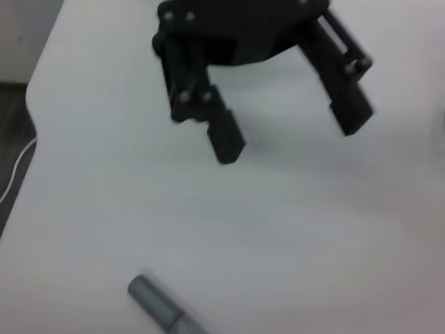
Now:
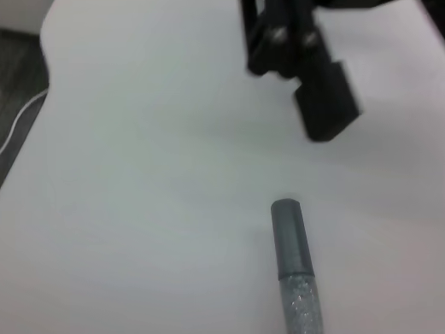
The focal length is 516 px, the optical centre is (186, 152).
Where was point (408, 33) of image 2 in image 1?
hidden
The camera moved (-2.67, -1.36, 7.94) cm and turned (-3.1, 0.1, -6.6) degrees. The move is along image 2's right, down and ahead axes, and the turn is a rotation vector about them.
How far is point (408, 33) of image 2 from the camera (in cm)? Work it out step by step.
Same point in image 1: hidden, so can't triangulate
Depth ≈ 31.8 cm
